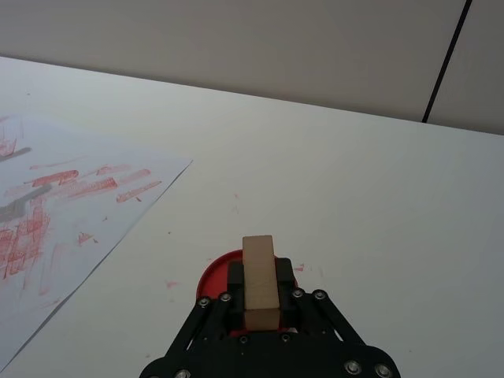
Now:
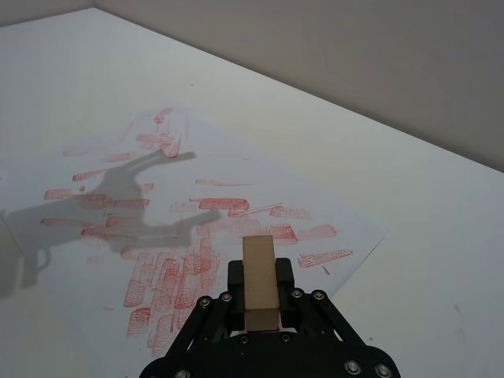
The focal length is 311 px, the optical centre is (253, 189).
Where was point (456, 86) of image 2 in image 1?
[229, 41]
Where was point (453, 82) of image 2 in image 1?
[226, 39]
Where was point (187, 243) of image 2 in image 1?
[21, 214]
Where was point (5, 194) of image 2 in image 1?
out of view
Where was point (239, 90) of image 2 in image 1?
[73, 89]
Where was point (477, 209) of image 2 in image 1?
[260, 127]
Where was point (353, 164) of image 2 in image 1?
[169, 121]
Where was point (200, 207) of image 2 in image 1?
[33, 186]
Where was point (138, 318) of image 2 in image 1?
out of view
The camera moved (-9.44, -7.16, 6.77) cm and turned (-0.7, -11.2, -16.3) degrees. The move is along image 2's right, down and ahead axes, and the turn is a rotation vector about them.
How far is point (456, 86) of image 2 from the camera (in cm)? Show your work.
In image 1: (229, 41)
Lens distortion: small
Without the rotation = (229, 41) rotated by (0.7, 11.2, 16.3) degrees = (334, 42)
Disparity in x = 334 - 456 = -122 px
Pixels from centre = 334 - 253 = 81 px
Depth = (focal length * move right - pixels from centre * move ahead) / disparity = (311 * (-9.44) - 81 * 6.77) / (-122) = (-2935.84 - 548.37) / (-122) = -3484.21 / (-122) = 28.6 cm
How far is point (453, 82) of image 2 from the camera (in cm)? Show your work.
In image 1: (226, 39)
Lens distortion: small
Without the rotation = (226, 39) rotated by (0.7, 11.2, 16.3) degrees = (331, 39)
Disparity in x = 331 - 453 = -122 px
Pixels from centre = 331 - 253 = 78 px
Depth = (focal length * move right - pixels from centre * move ahead) / disparity = (311 * (-9.44) - 78 * 6.77) / (-122) = (-2935.84 - 528.06) / (-122) = -3463.9 / (-122) = 28.4 cm
